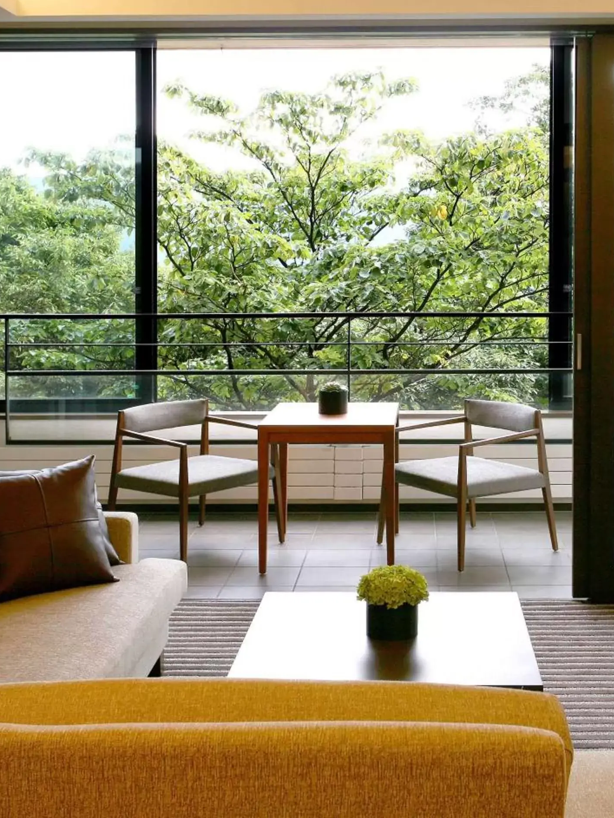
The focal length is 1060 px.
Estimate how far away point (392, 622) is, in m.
2.766
